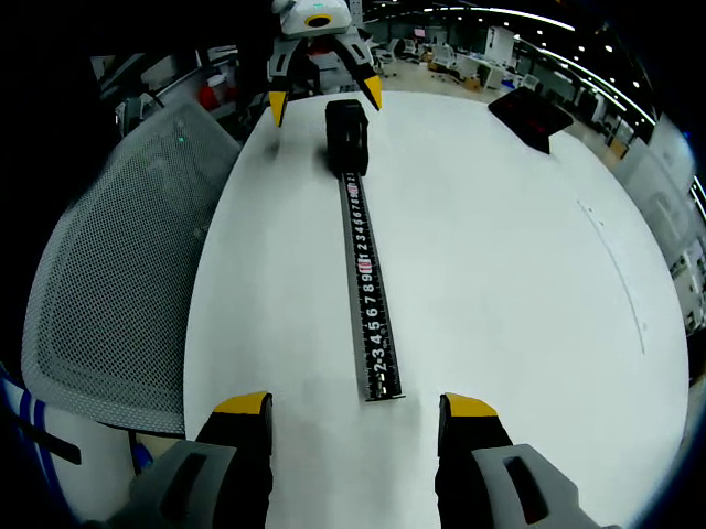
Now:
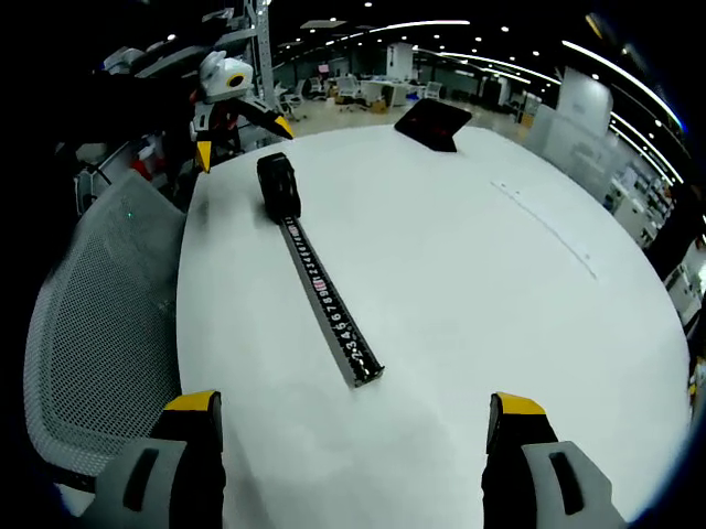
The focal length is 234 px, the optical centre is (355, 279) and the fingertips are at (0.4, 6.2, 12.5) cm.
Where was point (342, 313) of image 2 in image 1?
[380, 310]
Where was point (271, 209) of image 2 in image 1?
[333, 160]
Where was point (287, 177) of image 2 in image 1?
[358, 128]
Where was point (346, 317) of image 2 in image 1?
[383, 317]
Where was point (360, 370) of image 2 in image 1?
[376, 386]
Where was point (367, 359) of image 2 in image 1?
[389, 377]
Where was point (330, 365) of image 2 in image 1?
[347, 368]
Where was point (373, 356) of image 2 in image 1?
[397, 374]
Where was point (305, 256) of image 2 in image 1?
[357, 224]
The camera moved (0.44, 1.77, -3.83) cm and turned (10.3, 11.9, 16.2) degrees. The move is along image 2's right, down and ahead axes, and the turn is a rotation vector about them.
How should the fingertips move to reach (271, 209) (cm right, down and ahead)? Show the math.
Same point in image 1: (333, 160)
Lens distortion: too large to triangulate
Estimated depth ≈ 29.8 cm
Right of the camera ≈ -11.4 cm
Down from the camera ≈ -9.6 cm
From the fingertips = (right, down, depth) − fingertips = (-11.4, -9.6, 29.8) − (0.4, 6.2, 12.5) = (-11.8, -15.8, 17.3) cm
Between the fingers? no
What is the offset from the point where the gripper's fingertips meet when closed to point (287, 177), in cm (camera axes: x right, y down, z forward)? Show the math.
Same point in image 1: (358, 128)
Lens distortion: too large to triangulate
Estimated depth ≈ 27.7 cm
Right of the camera ≈ -8.9 cm
Down from the camera ≈ -13.4 cm
From the fingertips = (right, down, depth) − fingertips = (-8.9, -13.4, 27.7) − (0.4, 6.2, 12.5) = (-9.3, -19.6, 15.2) cm
Between the fingers? no
